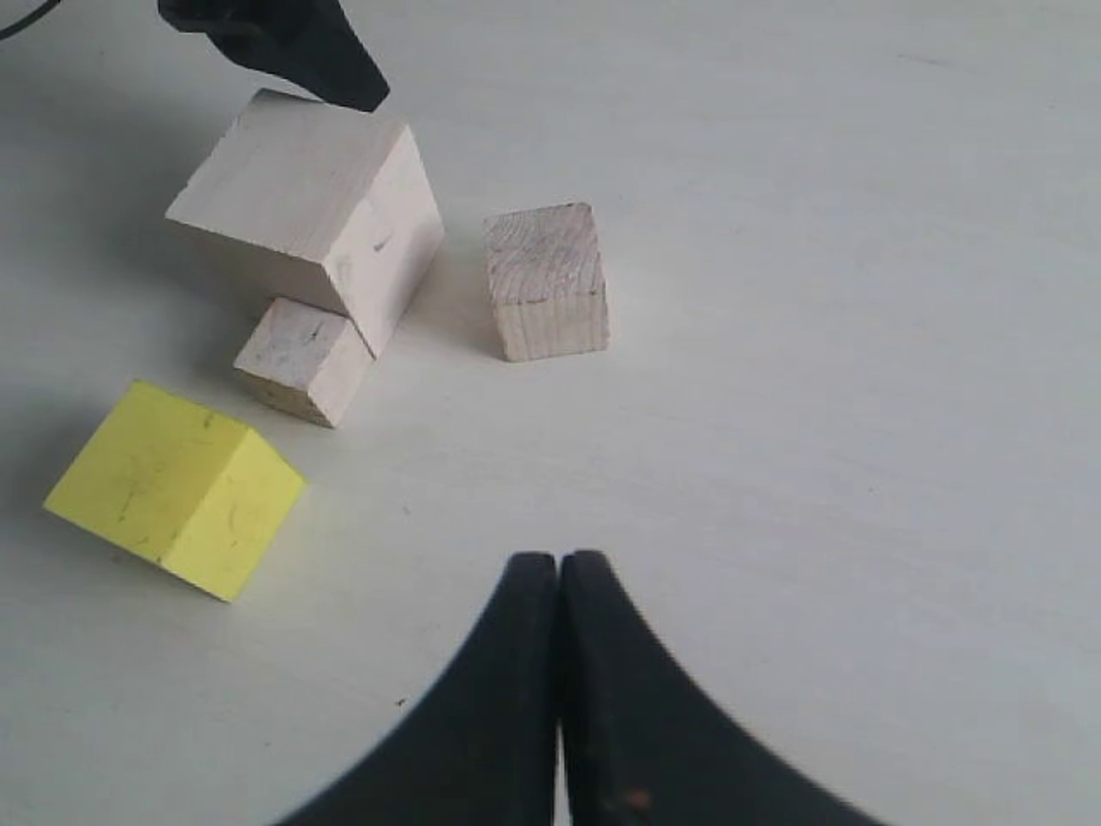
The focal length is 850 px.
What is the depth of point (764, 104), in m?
0.462
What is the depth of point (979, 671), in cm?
31.8
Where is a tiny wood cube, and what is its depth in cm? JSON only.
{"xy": [547, 293], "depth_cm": 36.0}
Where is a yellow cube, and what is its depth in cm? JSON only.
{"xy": [178, 482], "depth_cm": 32.6}
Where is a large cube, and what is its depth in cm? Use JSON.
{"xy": [312, 205], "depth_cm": 35.6}
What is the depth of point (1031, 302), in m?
0.388
